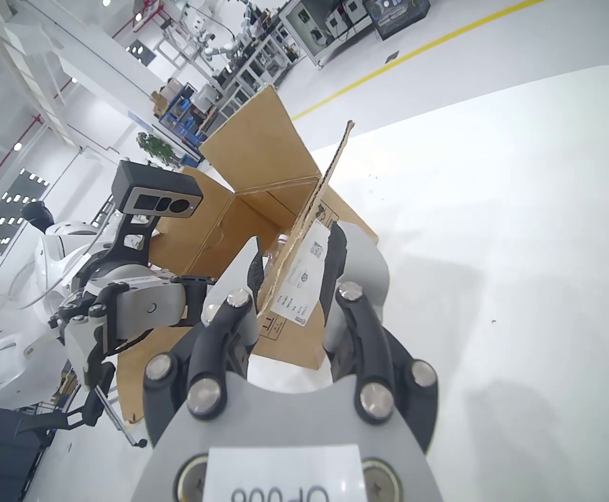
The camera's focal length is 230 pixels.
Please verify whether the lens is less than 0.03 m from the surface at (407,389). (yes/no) No
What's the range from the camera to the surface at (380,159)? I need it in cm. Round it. 48 cm
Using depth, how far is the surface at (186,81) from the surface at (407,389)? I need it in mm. 7189 mm
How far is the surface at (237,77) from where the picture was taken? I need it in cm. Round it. 442 cm
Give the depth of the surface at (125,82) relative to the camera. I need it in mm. 4776 mm
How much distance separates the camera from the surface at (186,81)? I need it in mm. 5362 mm
